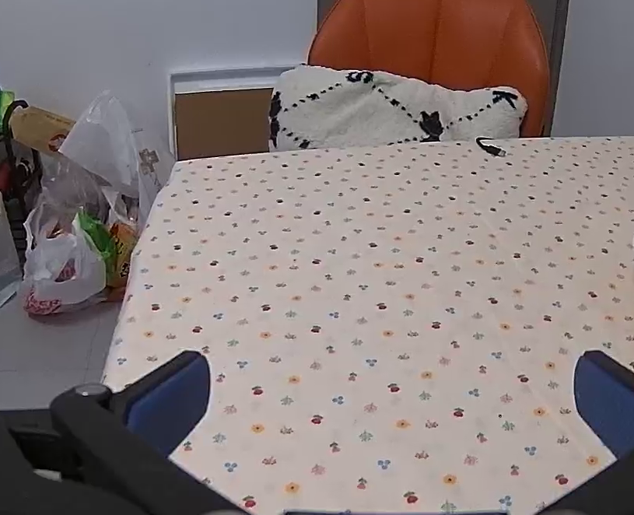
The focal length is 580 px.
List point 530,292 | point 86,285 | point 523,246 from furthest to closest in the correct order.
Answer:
point 86,285 > point 523,246 > point 530,292

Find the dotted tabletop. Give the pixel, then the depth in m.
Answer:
[384,246], 0.526 m

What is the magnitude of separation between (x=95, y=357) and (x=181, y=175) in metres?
1.019

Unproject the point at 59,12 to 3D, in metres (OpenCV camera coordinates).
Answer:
(-0.870, -0.775, 1.645)

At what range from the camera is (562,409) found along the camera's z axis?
0.350 m

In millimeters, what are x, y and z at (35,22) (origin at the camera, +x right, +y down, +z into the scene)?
(-960, -748, 1647)

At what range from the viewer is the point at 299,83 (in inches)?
42.07

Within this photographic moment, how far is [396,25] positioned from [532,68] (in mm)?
294

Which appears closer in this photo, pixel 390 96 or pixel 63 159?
pixel 390 96

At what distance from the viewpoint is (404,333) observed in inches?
16.74

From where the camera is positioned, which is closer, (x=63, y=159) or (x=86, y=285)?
(x=86, y=285)

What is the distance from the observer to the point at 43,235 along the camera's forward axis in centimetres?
173.4

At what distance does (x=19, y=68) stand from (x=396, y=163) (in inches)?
63.81

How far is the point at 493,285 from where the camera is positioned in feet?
1.533

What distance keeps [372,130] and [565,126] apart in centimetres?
124.1

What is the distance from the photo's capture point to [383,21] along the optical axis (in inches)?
43.59

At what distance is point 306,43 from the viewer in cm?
181.5

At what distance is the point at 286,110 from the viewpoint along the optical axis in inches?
41.86
